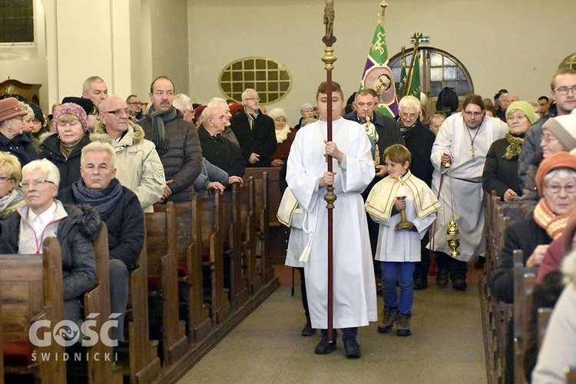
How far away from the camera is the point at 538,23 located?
57.7ft

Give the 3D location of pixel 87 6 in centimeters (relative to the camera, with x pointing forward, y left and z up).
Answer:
(1385, 313, 289)

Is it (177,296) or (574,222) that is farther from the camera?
(177,296)

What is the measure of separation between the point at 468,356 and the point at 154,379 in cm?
224

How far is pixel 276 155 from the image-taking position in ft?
38.3

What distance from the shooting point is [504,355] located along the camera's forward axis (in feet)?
15.7

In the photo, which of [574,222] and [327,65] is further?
[327,65]

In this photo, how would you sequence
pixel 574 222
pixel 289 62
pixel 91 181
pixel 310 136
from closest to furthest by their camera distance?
pixel 574 222
pixel 91 181
pixel 310 136
pixel 289 62

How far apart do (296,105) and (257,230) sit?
32.3 feet

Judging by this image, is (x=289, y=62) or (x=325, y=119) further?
(x=289, y=62)

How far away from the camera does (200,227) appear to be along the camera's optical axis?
653 centimetres

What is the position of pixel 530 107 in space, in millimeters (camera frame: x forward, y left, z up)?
(7562, -2064, 716)

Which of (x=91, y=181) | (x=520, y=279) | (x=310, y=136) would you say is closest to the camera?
(x=520, y=279)

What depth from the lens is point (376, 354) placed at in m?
6.29

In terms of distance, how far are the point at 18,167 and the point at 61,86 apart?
886cm

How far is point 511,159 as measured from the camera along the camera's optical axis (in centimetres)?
769

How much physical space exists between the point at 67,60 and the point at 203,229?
25.6 feet

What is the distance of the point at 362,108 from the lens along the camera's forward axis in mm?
7621

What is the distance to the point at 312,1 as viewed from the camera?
59.4 ft

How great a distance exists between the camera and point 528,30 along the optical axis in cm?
1762

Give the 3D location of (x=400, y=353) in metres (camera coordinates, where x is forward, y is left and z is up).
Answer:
(6.31, -0.80, -1.15)

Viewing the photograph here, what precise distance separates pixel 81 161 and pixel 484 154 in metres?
4.43

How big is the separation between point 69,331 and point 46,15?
10.6 m
